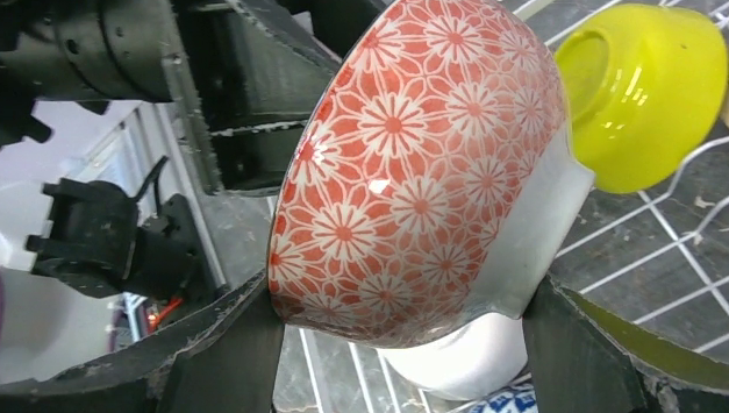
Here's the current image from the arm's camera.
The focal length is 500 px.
> The spot at column 137, row 114 to the spot at column 14, row 172, how far?
A. 18.0 cm
B. 77.1 cm
C. 37.2 cm
D. 8.7 cm
A.
> Is distance camera to the spot at column 610, row 85 smaller than 11 cm?
A. Yes
B. No
B.
> From this vantage point, how far off is the spot at column 137, row 114?
A. 73.6 cm
B. 121.9 cm
A.
> What depth would a depth sensor at the camera report for the spot at column 488, row 18?
A. 11.7 cm
B. 21.0 cm
A.
> Depth order question: does the spot at column 391, row 30 come after the spot at column 14, row 172 going away from the camera?
A. Yes
B. No
B.
> Please report the distance between the lens and the spot at column 385, row 47.
A. 10.7 cm
B. 5.5 cm
C. 2.8 cm
A.
> how far away is the spot at column 62, row 196 from the camera in this shot
A. 42.6 cm
B. 122.4 cm
C. 207.3 cm
D. 72.2 cm
A.
